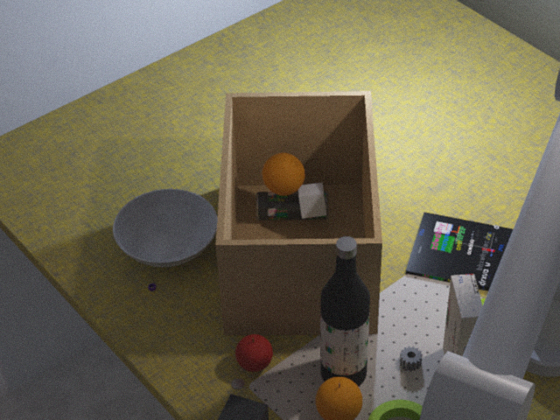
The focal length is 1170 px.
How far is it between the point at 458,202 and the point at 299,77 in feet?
1.607

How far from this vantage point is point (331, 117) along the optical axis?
212.3 centimetres

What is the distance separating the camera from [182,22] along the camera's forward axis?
2.530 meters

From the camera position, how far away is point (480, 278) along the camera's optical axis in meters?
2.049

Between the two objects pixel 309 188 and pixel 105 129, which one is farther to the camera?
pixel 105 129

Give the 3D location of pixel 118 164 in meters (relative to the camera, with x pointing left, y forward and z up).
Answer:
(0.318, 2.301, 0.089)

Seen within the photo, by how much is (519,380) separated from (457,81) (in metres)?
1.201

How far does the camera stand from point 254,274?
1.873 m

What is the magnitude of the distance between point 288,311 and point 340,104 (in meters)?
0.405

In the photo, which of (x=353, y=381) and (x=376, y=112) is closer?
(x=353, y=381)

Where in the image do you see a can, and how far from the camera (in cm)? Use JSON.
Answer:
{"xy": [283, 206], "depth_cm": 213.5}

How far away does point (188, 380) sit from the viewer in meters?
1.917

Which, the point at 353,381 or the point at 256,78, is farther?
the point at 256,78

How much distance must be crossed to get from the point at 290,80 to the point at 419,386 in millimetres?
838

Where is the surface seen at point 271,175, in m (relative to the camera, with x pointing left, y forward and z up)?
(0.015, 2.063, 0.061)

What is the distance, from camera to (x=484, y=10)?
2620mm

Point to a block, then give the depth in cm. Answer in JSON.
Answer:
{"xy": [311, 200], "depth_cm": 207.9}

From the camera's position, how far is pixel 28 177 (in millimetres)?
2282

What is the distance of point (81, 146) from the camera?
2.344 m
